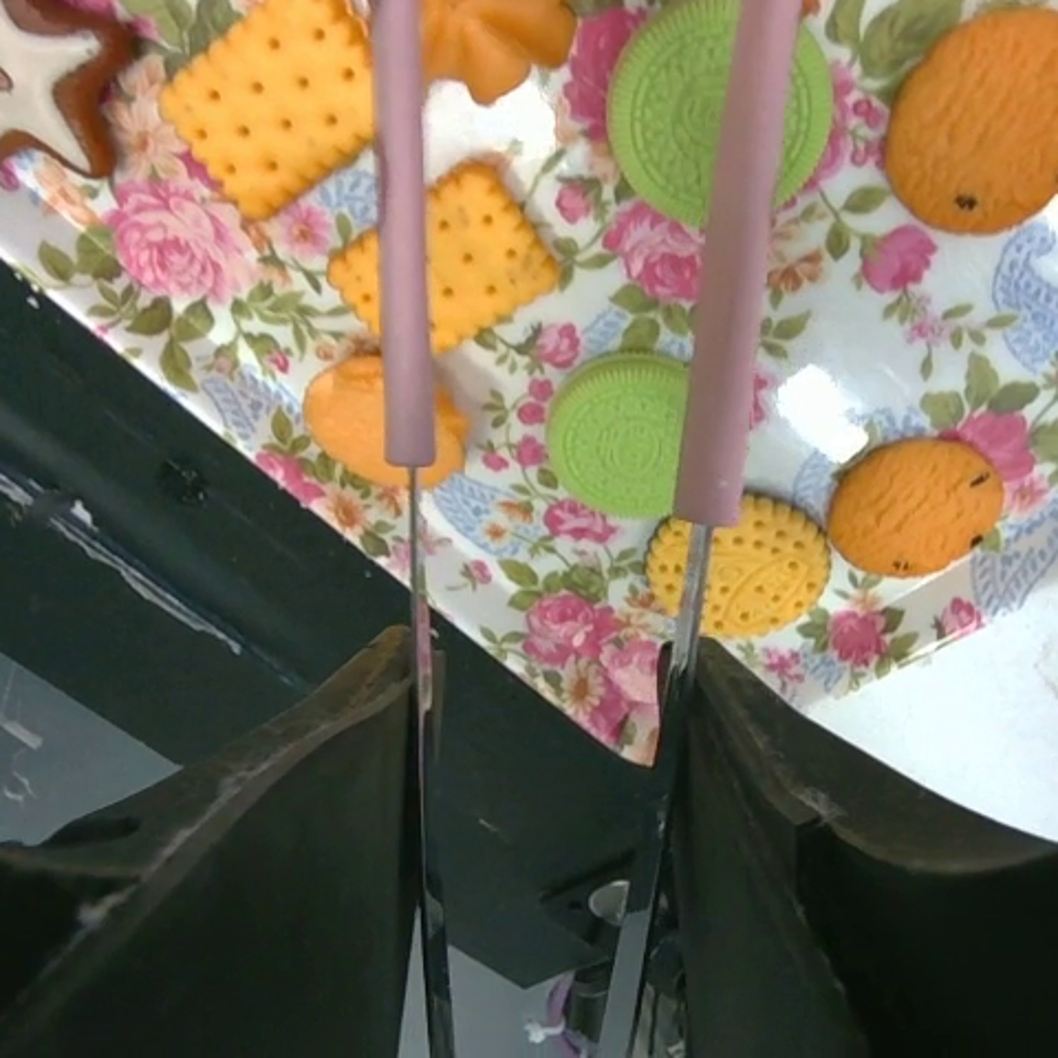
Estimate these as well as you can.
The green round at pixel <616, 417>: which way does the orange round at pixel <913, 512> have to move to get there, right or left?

left

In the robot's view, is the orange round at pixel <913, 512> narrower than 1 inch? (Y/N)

N.

